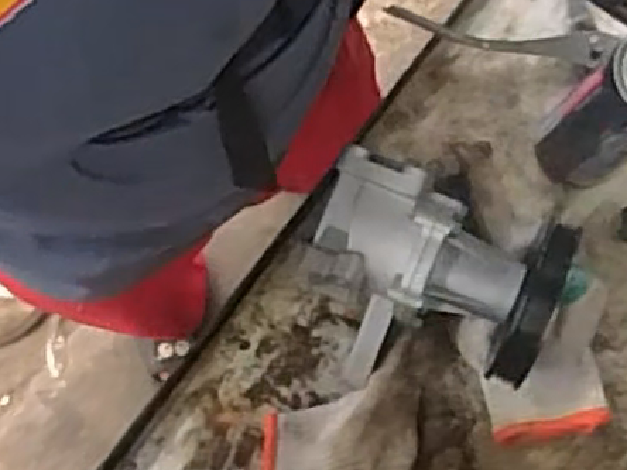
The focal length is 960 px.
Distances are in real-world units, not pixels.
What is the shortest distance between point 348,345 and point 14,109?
0.359m

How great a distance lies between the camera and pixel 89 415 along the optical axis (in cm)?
142.4

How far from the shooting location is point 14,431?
144.7cm

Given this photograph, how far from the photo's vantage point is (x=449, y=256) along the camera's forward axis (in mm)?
590

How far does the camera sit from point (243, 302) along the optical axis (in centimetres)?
64.6

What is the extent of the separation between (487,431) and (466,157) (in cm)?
18.5

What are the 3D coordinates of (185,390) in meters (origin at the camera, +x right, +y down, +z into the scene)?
(-0.085, 0.102, 0.631)

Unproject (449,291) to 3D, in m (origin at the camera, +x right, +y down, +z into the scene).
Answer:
(0.084, 0.035, 0.603)

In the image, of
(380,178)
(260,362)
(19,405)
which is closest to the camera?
(380,178)

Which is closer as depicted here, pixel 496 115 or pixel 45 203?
pixel 45 203

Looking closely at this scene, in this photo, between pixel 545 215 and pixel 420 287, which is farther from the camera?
pixel 545 215

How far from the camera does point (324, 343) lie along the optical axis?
64.4 centimetres

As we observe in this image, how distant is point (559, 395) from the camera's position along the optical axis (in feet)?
2.041

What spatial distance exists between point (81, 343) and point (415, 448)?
3.134ft

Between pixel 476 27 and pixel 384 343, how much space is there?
0.829 ft

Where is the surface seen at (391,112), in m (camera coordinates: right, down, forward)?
(0.055, -0.087, 0.684)

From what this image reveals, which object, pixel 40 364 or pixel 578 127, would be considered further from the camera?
pixel 40 364

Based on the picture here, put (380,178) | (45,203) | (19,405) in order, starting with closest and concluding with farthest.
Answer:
(45,203)
(380,178)
(19,405)

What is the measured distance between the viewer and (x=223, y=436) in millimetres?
626

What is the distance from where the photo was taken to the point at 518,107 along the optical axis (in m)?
0.696

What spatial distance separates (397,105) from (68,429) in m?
0.976

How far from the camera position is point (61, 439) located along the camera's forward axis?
1.458 m

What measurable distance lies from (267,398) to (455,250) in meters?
0.159
